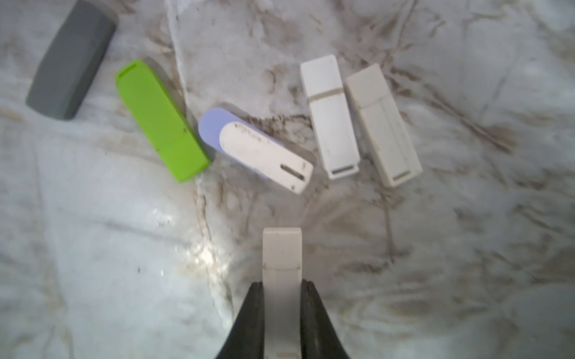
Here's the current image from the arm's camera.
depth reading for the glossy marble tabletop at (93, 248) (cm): 10.5
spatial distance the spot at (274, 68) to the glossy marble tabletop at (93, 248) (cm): 12.8
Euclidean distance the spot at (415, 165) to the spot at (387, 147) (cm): 1.6
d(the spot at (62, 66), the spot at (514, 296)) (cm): 25.8
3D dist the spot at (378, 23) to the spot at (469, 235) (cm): 11.6
